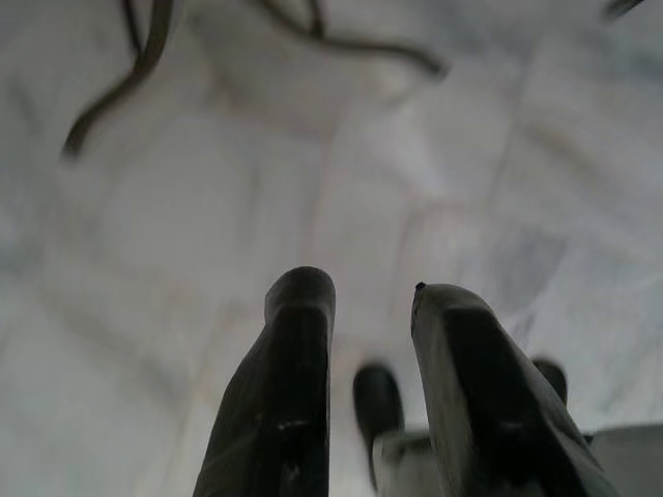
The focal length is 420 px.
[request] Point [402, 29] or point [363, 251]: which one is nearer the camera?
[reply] point [363, 251]
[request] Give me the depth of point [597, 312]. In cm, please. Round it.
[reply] roughly 68cm
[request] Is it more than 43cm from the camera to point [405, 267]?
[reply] yep
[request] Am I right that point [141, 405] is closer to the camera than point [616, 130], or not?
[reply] yep
